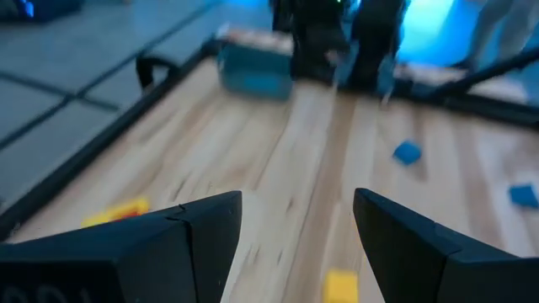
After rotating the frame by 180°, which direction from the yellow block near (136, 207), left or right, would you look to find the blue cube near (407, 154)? left
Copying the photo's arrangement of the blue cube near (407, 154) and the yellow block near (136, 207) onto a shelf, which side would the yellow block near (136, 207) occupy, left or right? left
